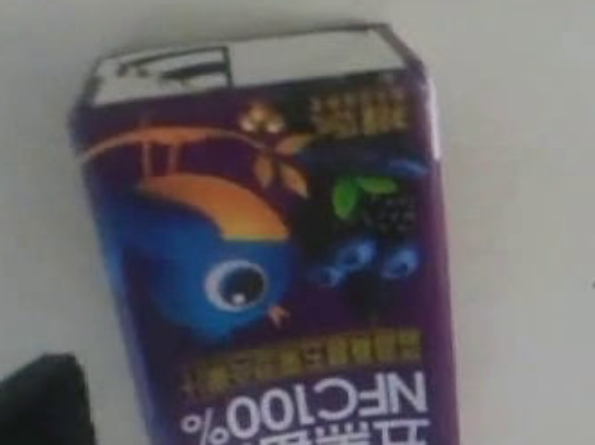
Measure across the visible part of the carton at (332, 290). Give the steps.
Physical size ≈ 4.6 cm
Edges: (127, 328), (448, 269)
Size in the image = √((448 − 127)² + (328 − 269)²) = 326 px
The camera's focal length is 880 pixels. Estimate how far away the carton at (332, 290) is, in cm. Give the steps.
Distance from the camera = focal length × physical size / size in the image = 880 × 4.6 / 326 = 12.4 cm
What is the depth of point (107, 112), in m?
0.112
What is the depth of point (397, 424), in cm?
13.7
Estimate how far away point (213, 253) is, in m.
0.121
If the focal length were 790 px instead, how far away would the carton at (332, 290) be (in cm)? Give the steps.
Distance from the camera = focal length × physical size / size in the image = 790 × 4.6 / 326 = 11.1 cm
